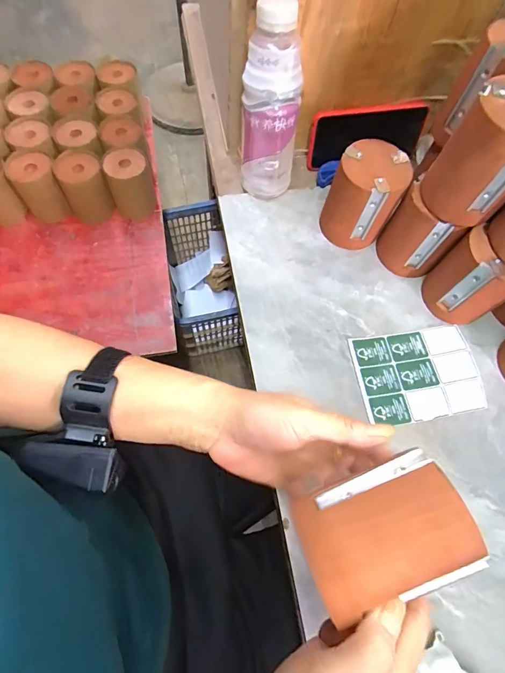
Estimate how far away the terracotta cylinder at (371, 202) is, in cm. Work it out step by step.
Opposite edges: (389, 143), (337, 247)
Real size ≈ 13.9 cm
Size in pixels = √((389 - 337)² + (247 - 143)²) = 116 px
Focal length ≈ 370 px
Distance = focal length × real size / size in pixels = 370 × 13.9 / 116 = 44.3 cm
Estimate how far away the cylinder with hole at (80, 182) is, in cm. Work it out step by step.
Opposite edges: (70, 150), (96, 223)
Real size ≈ 15.8 cm
Size in pixels = √((96 - 70)² + (223 - 150)²) = 77 px
Distance = focal length × real size / size in pixels = 370 × 15.8 / 77 = 75.9 cm
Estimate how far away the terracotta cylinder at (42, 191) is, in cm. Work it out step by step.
Opposite edges: (21, 151), (49, 223)
Real size ≈ 15.4 cm
Size in pixels = √((49 - 21)² + (223 - 151)²) = 77 px
Distance = focal length × real size / size in pixels = 370 × 15.4 / 77 = 74.0 cm
